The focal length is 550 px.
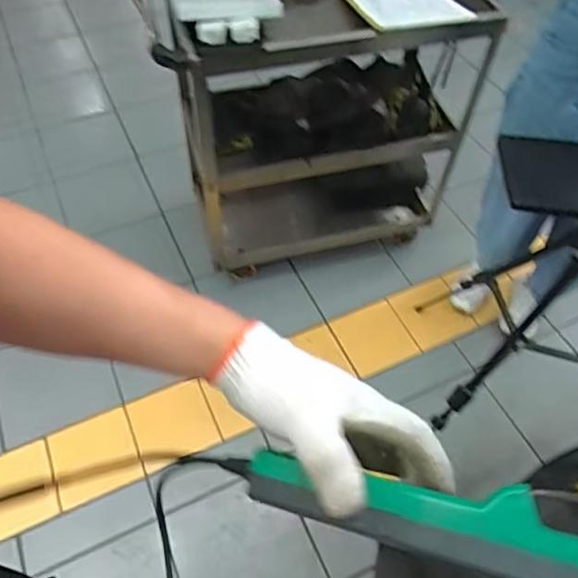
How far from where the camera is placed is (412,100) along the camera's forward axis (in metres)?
1.50

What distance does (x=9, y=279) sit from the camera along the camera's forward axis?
13.41 inches

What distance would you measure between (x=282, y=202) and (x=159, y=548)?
1.04m

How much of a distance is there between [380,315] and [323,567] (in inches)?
27.88

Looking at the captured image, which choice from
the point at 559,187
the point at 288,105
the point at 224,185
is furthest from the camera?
the point at 288,105

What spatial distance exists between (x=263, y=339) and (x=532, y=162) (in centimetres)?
86.0

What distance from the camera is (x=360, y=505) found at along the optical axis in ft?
1.02

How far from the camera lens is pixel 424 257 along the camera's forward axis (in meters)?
1.81

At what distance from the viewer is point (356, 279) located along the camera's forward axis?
1.80 meters

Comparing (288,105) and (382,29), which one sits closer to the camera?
(382,29)

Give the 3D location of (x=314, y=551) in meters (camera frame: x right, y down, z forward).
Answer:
(0.057, 0.597, 1.299)

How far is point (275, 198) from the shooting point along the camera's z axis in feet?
5.84

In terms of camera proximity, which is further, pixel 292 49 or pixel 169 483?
pixel 169 483

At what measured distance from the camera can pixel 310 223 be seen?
1.88 meters

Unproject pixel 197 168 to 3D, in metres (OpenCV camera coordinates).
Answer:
(-0.285, -0.376, 1.712)

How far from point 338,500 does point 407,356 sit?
1.45m

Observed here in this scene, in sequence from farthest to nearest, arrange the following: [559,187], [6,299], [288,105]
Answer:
[288,105] → [559,187] → [6,299]

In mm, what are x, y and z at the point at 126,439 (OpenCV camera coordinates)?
(-430, 396, 1481)

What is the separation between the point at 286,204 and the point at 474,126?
64.2 cm

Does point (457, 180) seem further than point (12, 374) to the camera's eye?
Yes

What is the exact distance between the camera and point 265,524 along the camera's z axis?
133.1 centimetres

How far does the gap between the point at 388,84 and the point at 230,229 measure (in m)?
0.75

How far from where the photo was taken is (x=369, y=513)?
311 mm
